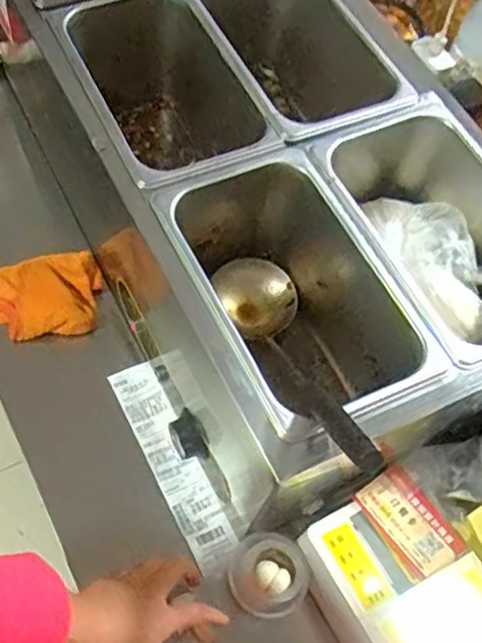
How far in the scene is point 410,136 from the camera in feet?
2.342

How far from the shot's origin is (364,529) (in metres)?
0.611

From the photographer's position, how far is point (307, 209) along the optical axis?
0.699 m

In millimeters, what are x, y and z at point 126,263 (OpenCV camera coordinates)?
(-140, -70, 807)

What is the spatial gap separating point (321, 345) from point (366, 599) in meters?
0.246

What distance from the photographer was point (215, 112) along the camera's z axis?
0.867 meters

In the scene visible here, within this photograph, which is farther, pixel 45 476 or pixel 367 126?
pixel 45 476

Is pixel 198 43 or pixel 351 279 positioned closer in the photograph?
pixel 351 279

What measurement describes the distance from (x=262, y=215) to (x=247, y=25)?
296 mm

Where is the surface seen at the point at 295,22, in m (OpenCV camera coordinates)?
(0.063, -0.365, 0.864)

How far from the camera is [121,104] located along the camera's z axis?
0.827 m

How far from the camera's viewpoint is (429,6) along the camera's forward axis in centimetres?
88.9

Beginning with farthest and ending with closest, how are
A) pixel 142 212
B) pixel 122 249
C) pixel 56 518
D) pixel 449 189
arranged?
pixel 56 518, pixel 122 249, pixel 449 189, pixel 142 212

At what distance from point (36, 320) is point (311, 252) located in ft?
1.057

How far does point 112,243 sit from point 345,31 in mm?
391

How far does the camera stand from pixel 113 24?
0.747 meters

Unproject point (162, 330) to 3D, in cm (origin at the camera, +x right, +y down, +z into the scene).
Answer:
(-10.0, 1.2, 83.6)

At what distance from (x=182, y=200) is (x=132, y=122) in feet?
0.878

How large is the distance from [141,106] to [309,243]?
29.6 centimetres

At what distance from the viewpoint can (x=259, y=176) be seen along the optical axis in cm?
64.7

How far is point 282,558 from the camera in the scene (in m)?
0.620

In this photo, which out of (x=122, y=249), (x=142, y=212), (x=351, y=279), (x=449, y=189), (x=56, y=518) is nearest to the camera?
(x=142, y=212)
